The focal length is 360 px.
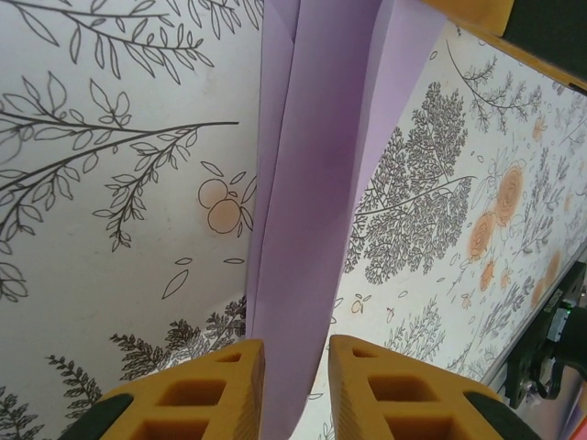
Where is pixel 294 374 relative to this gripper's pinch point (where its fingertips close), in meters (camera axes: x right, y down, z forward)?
(0.000, 0.015, 0.022)

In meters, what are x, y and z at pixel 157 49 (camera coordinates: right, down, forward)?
(-0.029, -0.038, 0.079)

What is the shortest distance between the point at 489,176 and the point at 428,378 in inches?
6.88

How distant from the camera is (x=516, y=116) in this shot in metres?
0.216

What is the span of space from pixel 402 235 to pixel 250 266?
80mm

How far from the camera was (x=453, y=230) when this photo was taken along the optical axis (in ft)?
0.633

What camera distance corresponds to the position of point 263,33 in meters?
0.095

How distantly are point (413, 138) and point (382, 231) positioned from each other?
41mm

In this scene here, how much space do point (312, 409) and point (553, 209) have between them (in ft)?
0.947

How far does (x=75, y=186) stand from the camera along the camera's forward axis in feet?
0.245

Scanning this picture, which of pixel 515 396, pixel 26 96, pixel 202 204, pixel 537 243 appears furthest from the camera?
pixel 515 396

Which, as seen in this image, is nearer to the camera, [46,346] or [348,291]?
[46,346]

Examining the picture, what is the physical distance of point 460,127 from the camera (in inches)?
6.87

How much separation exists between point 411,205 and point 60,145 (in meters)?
0.134

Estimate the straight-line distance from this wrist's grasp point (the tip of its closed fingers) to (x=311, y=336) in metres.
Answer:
0.020

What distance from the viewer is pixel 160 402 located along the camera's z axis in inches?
2.56

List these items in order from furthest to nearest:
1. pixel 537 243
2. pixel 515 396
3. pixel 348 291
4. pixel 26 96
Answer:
pixel 515 396, pixel 537 243, pixel 348 291, pixel 26 96

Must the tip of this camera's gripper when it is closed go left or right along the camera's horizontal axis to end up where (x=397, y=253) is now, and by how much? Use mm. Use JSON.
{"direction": "right", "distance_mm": 46}

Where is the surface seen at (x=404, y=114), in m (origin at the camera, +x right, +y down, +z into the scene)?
(0.046, -0.042, 0.143)

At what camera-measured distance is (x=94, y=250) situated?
3.14 inches

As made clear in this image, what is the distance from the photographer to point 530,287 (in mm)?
317

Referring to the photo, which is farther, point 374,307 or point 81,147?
point 374,307

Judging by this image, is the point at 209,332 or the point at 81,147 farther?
the point at 209,332

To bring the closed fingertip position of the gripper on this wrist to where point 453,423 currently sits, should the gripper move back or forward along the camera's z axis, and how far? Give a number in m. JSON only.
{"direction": "back", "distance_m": 0.036}

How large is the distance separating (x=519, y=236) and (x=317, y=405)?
0.210 m

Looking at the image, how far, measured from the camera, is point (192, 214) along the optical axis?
0.306ft

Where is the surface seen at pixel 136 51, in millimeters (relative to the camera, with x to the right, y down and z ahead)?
(-33, -36, 77)
